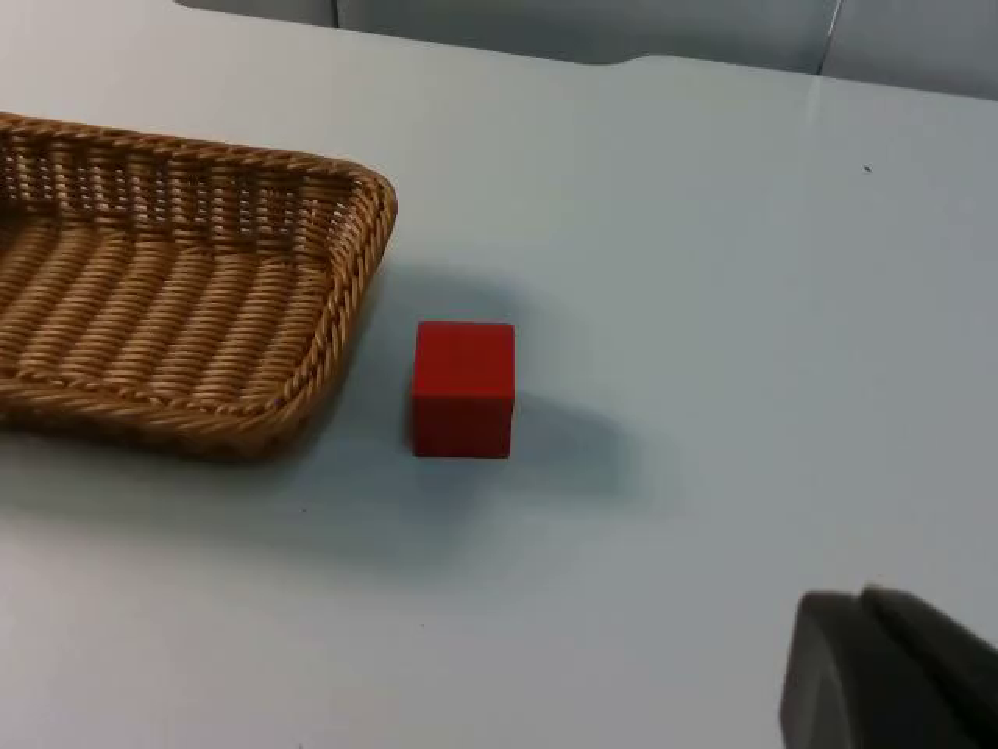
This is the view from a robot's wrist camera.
To grasp the red cube, what opening width is needed, in inches? Just the number.

1.9

Give me the range from the camera to the basket. I need it in inches. Just the number.

21.7

What's the range from the camera to the red cube, in inches? Just the number.

17.8

